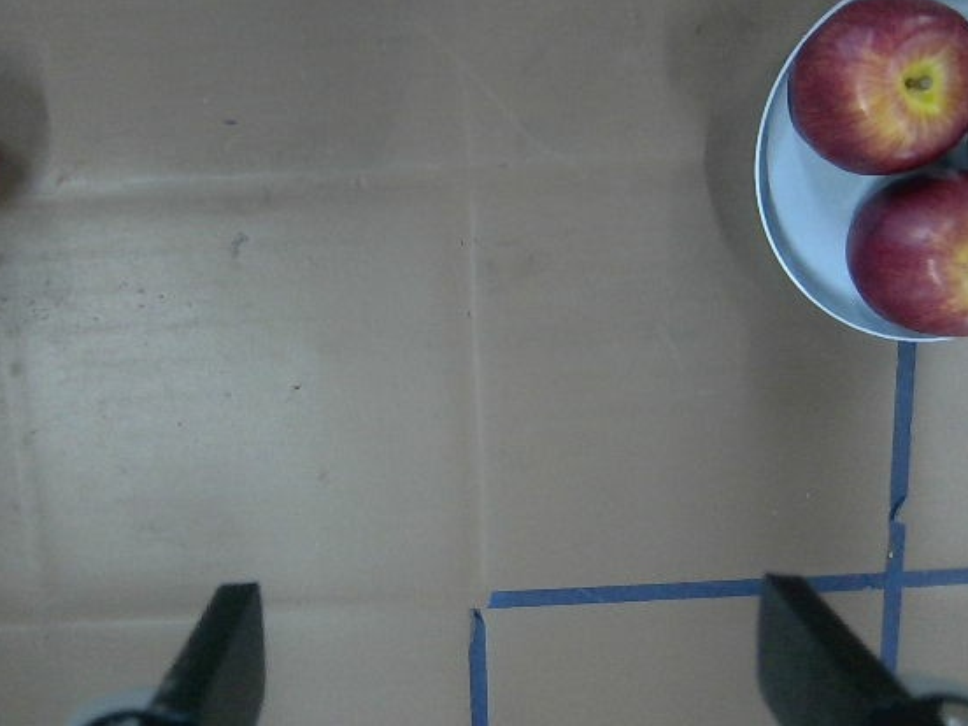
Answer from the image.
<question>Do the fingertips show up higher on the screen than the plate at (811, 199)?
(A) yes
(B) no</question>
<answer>B</answer>
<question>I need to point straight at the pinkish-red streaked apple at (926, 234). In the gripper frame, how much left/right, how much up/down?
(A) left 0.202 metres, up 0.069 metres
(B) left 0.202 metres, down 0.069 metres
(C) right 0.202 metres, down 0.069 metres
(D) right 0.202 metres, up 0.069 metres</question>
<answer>D</answer>
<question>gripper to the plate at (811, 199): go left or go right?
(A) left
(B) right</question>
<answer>B</answer>
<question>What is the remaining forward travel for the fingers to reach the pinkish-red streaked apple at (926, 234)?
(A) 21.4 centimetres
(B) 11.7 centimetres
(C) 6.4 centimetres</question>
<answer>A</answer>
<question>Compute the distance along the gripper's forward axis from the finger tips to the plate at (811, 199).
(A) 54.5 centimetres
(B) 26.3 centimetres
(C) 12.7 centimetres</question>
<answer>B</answer>
